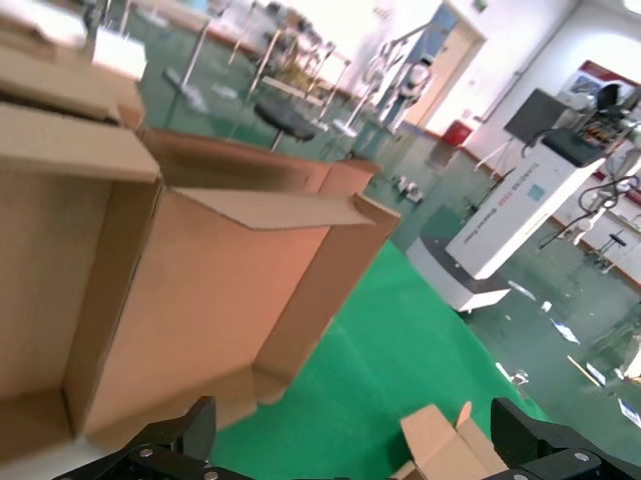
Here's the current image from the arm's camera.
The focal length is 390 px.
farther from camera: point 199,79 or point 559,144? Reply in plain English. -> Of point 199,79 and point 559,144, the camera is farther from point 199,79.
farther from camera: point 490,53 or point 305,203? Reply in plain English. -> Of point 490,53 and point 305,203, the camera is farther from point 490,53.
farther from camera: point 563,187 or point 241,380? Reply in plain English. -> Of point 563,187 and point 241,380, the camera is farther from point 563,187.
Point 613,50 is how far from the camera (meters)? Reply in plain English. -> The camera is separated from point 613,50 by 5.31m.
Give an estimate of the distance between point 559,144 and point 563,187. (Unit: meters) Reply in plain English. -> A straight line from point 559,144 to point 563,187 would be 0.22m long.
